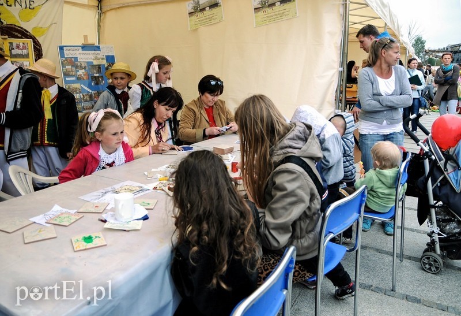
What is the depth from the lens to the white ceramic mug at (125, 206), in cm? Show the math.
Edges: (124, 192), (124, 221)
Real size across the line of sight ≈ 12.4 cm
Apparent size = 221 − 192 = 29 px
Focal length ≈ 330 px
Distance = focal length × real size / apparent size = 330 × 12.4 / 29 = 141.1 cm
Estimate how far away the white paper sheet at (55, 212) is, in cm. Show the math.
Edges: (29, 219), (76, 210)
Real size across the line of sight ≈ 21.4 cm
Apparent size = √((76 − 29)² + (219 − 210)²) = 48 px
Distance = focal length × real size / apparent size = 330 × 21.4 / 48 = 147.1 cm
